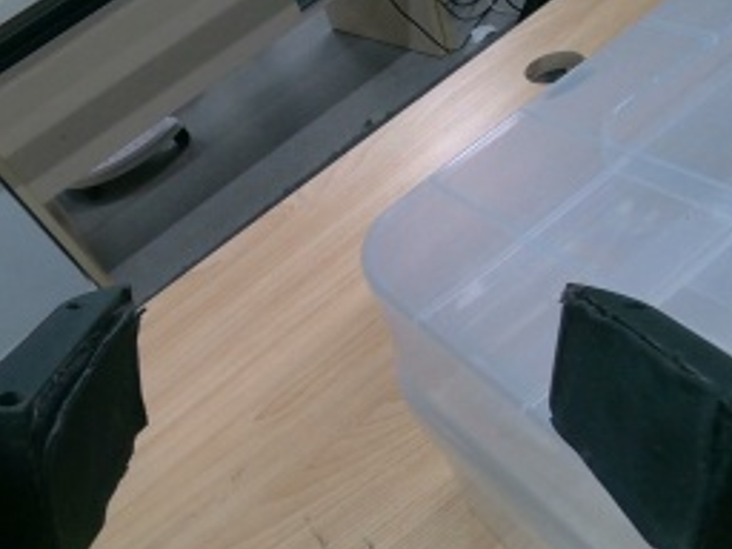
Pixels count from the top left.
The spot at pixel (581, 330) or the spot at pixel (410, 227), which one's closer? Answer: the spot at pixel (581, 330)
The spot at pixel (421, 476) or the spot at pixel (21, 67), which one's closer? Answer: the spot at pixel (421, 476)
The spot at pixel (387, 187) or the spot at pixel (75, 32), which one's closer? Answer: the spot at pixel (387, 187)
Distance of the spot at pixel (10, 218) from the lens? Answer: 127.4cm
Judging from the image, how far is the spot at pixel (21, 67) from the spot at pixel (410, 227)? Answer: 128.8cm
